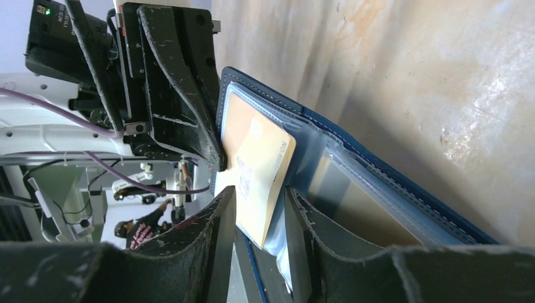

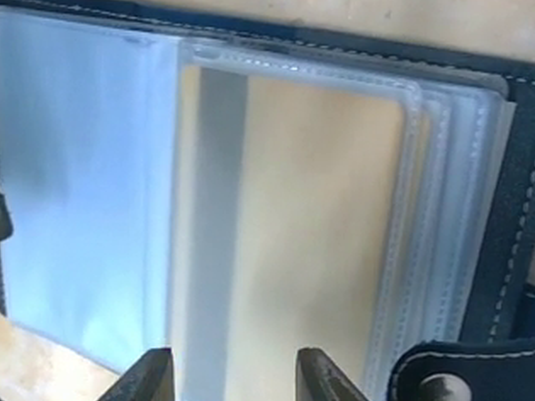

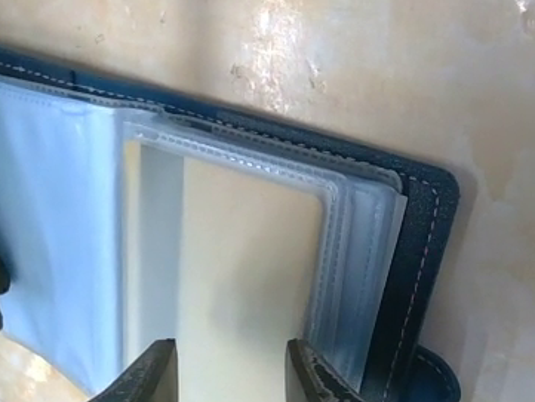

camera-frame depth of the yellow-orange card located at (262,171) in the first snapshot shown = 6.0 inches
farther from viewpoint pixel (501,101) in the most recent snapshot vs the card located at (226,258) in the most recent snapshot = The card located at (226,258) in the most recent snapshot
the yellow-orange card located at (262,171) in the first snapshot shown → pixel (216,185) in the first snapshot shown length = 2.3 inches
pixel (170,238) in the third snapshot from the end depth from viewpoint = 3.1 inches
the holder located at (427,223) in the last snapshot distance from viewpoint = 5.2 inches
